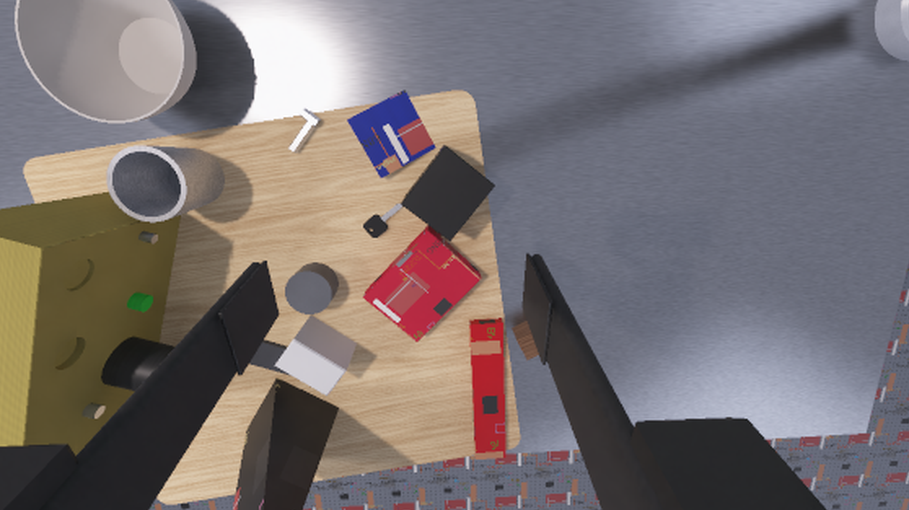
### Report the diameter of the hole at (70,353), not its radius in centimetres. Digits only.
2.3

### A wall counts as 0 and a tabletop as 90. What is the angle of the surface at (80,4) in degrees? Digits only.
27

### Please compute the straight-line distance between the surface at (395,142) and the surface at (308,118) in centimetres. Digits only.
7.6

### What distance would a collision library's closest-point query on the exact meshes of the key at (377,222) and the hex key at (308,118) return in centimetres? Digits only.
8.5

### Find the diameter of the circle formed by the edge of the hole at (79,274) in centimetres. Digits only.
2.2

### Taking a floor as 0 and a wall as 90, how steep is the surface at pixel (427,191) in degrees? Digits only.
0

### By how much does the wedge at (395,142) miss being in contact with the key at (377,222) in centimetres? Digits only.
2.7

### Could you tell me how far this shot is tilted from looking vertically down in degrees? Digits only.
18

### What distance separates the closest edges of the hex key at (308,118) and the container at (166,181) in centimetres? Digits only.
6.4

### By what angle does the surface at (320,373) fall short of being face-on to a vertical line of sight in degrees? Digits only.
0

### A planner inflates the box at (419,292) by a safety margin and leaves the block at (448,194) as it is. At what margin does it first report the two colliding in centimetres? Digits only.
1.0

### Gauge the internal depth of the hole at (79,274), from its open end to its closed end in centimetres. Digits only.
0.3

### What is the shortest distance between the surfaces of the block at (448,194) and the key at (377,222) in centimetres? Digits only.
0.8

